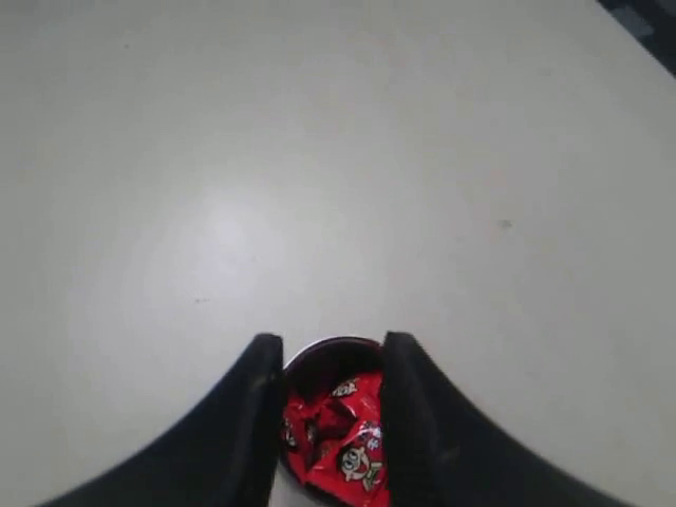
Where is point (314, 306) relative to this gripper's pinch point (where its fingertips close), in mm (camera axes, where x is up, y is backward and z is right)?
(-15, -203, -13)

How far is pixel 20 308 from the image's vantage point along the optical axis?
0.328m

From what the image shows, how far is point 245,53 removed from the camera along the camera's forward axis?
46.1 centimetres

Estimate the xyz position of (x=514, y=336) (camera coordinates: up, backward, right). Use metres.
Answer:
(-0.062, -0.308, 0.105)

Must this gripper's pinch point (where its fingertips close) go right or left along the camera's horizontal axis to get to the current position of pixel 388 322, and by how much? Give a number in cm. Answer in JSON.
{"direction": "right", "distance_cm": 3.2}

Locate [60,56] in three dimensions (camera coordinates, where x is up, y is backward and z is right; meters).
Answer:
(0.155, -0.466, -0.244)

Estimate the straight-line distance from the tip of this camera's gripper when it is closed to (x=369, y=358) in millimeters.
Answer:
117

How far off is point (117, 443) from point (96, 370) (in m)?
0.046

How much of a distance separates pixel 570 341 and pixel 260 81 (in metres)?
0.307

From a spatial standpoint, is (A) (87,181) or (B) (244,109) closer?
(A) (87,181)

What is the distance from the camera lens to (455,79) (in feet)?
1.423

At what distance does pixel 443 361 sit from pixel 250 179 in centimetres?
18.6

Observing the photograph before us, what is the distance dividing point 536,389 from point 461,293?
6.8 centimetres

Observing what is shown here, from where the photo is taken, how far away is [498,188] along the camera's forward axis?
36.9cm

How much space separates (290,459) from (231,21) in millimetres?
409

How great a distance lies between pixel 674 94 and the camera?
415 mm

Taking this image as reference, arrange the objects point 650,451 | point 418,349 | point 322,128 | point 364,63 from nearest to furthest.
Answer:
point 418,349, point 650,451, point 322,128, point 364,63

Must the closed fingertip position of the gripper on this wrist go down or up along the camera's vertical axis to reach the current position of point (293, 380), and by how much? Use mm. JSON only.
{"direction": "down", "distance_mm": 33}

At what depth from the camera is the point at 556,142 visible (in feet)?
1.285

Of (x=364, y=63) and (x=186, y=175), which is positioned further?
(x=364, y=63)

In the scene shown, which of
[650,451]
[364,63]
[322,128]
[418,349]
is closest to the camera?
[418,349]

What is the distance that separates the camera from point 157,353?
12.17 inches

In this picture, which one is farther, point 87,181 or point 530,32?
point 530,32

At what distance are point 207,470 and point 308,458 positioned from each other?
0.491ft

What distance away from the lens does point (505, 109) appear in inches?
16.23

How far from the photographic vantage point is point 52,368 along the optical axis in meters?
0.306

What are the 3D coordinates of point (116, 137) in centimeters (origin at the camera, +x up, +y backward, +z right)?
(7.3, -40.8, -17.1)
